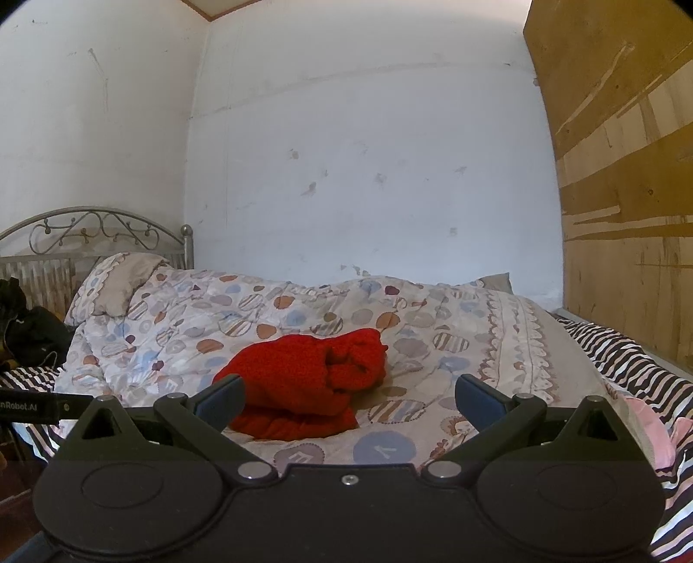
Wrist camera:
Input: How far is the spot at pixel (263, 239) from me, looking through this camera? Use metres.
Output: 1.893 m
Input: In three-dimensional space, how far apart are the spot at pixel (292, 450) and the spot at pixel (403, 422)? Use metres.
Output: 0.139 m
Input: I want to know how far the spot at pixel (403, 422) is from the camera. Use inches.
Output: 14.9 in
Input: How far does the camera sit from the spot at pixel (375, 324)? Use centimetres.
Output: 76.9 cm
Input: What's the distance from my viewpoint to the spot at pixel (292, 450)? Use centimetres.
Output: 34.3 cm
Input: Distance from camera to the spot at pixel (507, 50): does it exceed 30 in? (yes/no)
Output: Yes
